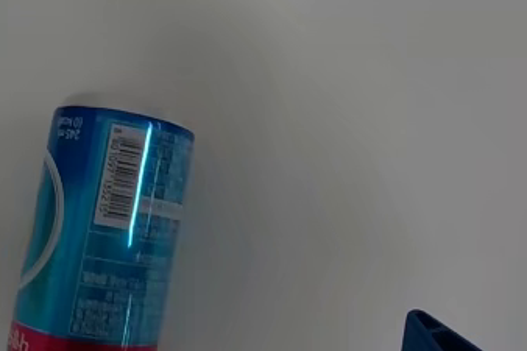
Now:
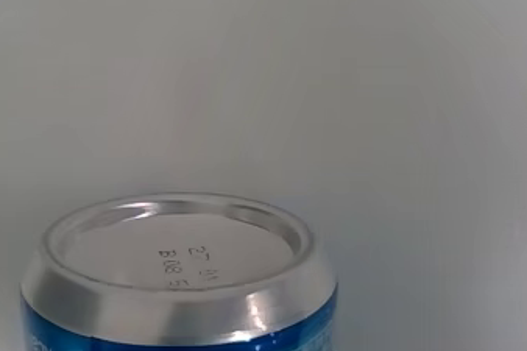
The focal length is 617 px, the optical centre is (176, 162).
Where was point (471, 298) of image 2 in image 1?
[280, 208]
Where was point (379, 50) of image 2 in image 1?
[251, 73]
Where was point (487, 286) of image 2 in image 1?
[288, 202]
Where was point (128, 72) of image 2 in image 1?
[124, 61]
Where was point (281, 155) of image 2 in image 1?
[194, 116]
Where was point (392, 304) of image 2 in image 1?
[238, 206]
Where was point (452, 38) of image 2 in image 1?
[286, 74]
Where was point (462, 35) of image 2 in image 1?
[290, 73]
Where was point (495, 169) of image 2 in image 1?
[298, 140]
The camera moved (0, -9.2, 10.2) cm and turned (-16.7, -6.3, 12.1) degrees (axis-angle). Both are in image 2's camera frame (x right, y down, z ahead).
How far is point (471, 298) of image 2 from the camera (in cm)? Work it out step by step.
In image 1: (280, 208)
Lens distortion: small
Corrected for the turn = (280, 208) rotated by (16.7, 6.3, -12.1) degrees = (343, -6)
Shift in y = -6 - 298 = -304 px
Pixels from centre = -6 - 162 = -168 px
Depth = (focal length * move down - pixels from centre * move ahead) / shift = (617 * (-9.2) - (-168) * 10.2) / (-304) = (-5676.4 - (-1713.6)) / (-304) = -3962.8 / (-304) = 13.0 cm
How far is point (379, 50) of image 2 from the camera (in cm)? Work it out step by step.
In image 1: (251, 73)
Lens distortion: small
Corrected for the turn = (251, 73) rotated by (16.7, 6.3, -12.1) degrees = (288, -151)
Shift in y = -151 - 50 = -201 px
Pixels from centre = -151 - 162 = -313 px
Depth = (focal length * move down - pixels from centre * move ahead) / shift = (617 * (-9.2) - (-313) * 10.2) / (-201) = (-5676.4 - (-3192.6)) / (-201) = -2483.8 / (-201) = 12.4 cm
